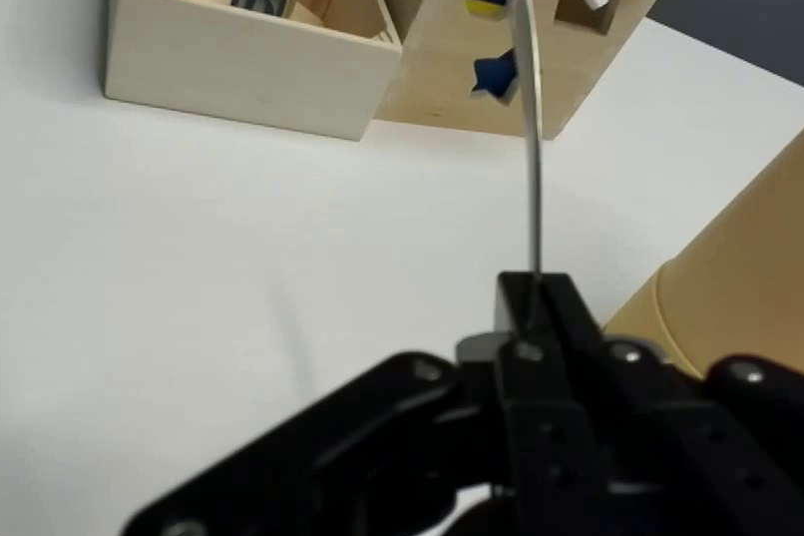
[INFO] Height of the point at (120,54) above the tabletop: 3 cm.
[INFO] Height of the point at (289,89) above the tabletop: 3 cm.
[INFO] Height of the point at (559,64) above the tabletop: 6 cm.
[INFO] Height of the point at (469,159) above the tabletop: 0 cm.
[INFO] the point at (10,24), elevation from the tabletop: 0 cm.
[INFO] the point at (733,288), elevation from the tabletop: 9 cm.
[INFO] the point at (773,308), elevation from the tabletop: 9 cm.
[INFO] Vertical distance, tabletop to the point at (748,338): 8 cm.
